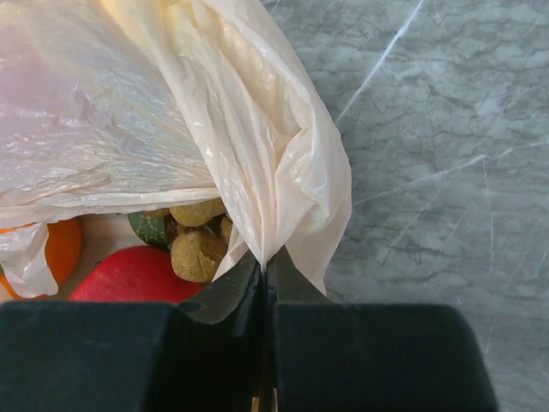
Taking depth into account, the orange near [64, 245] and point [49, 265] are 17 millimetres apart.
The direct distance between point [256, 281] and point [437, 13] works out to 203 millimetres.
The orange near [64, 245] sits 230 millimetres from the camera.
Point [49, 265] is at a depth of 220 millimetres.
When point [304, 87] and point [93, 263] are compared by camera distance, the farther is point [93, 263].
